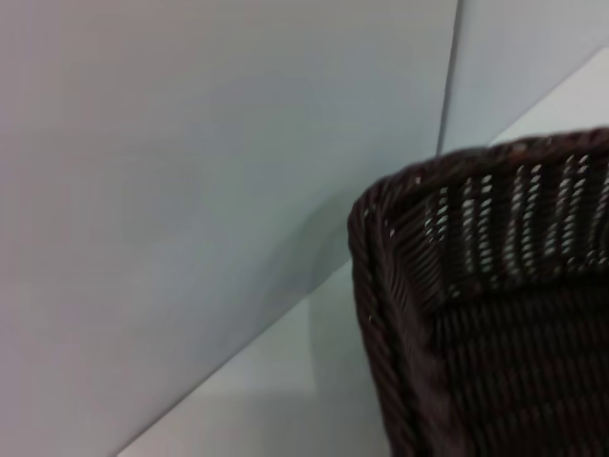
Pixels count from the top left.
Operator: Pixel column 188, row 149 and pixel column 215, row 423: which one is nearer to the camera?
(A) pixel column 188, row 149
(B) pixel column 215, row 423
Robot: A
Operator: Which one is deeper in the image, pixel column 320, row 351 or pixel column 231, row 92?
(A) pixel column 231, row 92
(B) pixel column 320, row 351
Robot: B
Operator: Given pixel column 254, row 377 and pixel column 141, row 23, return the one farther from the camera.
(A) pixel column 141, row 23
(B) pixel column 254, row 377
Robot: B
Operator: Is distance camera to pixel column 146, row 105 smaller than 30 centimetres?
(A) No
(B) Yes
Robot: B
